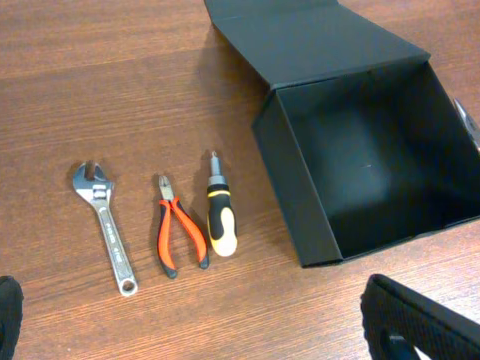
1. Leave the rightmost of the two items and take the other. Which one gets taken, the silver wrench @ (93, 189) or the yellow-black screwdriver @ (222, 224)?
the silver wrench
2. When the silver wrench @ (93, 189) is spotted after the yellow-black screwdriver @ (222, 224) during a straight side-to-side glance across the photo, toward which side, right or left, is the glance moving?
left
